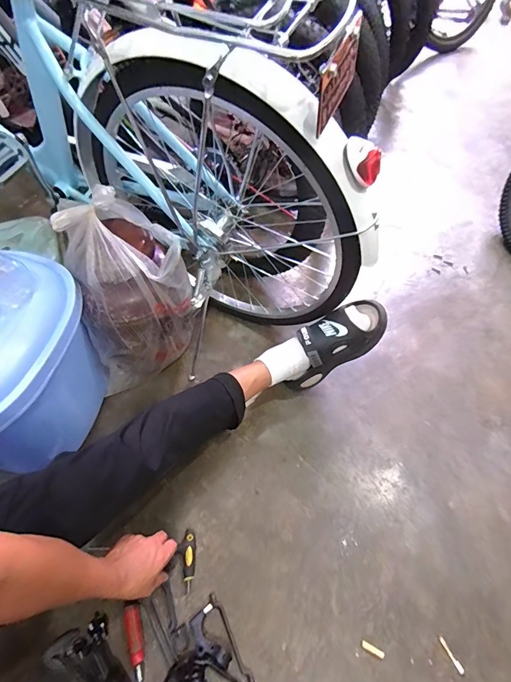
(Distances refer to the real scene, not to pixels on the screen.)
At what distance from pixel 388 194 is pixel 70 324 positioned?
112.6 cm

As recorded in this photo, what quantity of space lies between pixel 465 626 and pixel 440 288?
2.637 feet

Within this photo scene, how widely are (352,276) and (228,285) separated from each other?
0.391 m

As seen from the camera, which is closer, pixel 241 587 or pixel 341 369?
pixel 241 587

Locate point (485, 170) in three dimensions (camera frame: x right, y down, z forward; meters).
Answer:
(0.818, -0.600, 1.398)

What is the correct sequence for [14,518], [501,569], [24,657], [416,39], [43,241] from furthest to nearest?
[416,39], [43,241], [501,569], [24,657], [14,518]

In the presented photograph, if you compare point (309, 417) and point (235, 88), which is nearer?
point (235, 88)

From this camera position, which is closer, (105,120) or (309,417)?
(105,120)

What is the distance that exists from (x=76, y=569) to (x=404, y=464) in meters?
0.628

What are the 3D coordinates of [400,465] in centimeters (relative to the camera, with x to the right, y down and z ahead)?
(29.7, 26.0, 75.8)

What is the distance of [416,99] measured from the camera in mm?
1868

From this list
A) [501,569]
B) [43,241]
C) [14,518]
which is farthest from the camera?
[43,241]

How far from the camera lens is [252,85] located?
45.6cm

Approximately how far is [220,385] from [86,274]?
1.019 feet

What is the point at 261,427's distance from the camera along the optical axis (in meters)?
0.812

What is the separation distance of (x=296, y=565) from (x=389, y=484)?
0.246m

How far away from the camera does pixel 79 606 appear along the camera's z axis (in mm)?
609

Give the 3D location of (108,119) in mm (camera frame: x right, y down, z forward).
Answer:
(-255, -378, 645)

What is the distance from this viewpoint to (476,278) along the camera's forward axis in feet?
3.570

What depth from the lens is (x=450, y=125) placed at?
1676mm

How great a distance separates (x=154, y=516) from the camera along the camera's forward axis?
0.692 metres

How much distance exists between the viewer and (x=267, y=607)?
24.37 inches

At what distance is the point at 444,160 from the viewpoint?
1.464 metres
